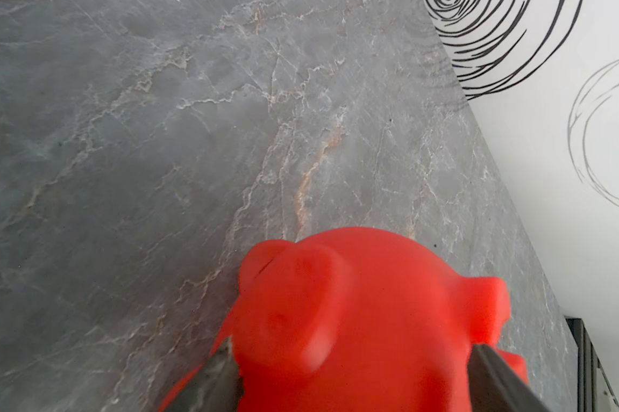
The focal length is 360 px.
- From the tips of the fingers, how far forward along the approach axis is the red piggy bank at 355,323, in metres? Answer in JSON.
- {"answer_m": 0.006}
